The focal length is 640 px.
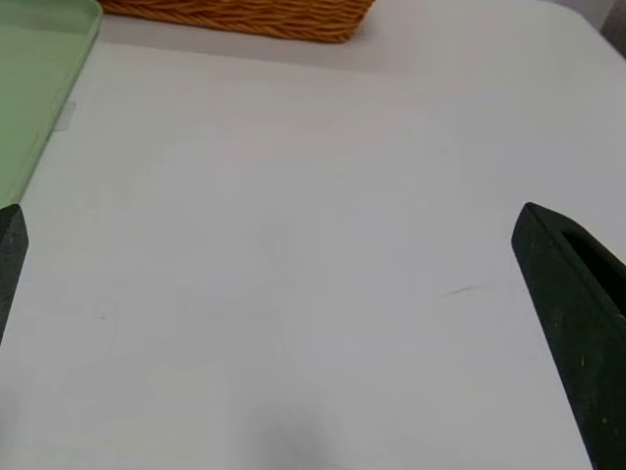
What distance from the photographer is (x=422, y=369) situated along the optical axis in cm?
25.2

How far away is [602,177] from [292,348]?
0.24 metres

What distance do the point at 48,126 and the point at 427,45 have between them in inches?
11.76

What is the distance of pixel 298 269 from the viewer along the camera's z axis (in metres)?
0.28

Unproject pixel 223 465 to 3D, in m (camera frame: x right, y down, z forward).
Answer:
(-0.029, 0.075, 0.202)

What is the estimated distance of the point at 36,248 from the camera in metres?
0.26

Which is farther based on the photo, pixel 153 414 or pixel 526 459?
pixel 526 459

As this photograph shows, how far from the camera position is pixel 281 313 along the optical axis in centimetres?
25.9

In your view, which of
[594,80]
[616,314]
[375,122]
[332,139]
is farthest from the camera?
[594,80]

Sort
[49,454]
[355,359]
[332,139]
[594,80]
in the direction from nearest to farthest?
[49,454] → [355,359] → [332,139] → [594,80]

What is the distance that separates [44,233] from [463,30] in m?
0.40

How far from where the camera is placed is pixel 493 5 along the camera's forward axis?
0.60 metres

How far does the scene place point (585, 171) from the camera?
15.60 inches

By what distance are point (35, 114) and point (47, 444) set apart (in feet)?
0.66

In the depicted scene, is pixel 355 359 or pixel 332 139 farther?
pixel 332 139

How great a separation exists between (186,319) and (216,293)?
20 mm

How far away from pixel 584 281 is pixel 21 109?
1.015ft

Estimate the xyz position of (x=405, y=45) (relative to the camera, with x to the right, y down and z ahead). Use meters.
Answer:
(0.065, -0.140, 0.494)

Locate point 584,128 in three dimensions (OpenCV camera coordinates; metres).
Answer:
(0.170, -0.067, 0.440)

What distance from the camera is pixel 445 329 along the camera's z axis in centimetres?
27.2

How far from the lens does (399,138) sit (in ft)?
1.26

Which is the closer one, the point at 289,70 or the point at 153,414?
the point at 153,414

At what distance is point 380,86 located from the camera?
1.419 feet
